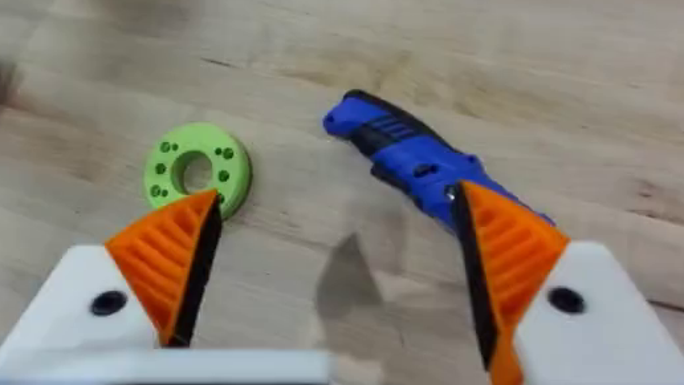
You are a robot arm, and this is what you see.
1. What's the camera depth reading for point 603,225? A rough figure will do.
0.37 m
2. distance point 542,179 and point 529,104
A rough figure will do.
0.06 m
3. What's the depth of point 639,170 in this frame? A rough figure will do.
0.37 m
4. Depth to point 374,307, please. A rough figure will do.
0.38 m
